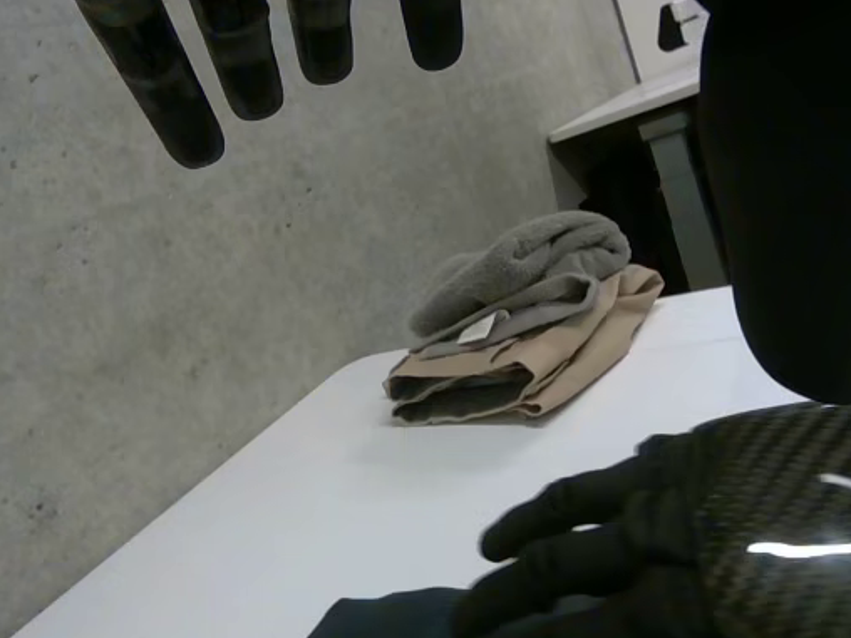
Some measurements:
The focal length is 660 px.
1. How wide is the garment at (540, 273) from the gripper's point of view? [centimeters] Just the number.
8.4
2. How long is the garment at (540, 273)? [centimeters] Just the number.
22.1
